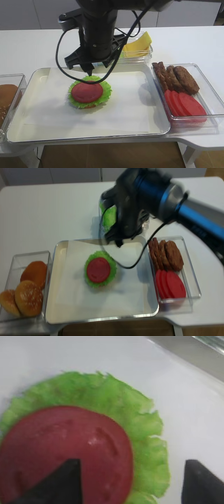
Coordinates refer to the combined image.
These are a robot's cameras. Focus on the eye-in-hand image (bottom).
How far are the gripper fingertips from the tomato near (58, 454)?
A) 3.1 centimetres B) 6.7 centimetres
B
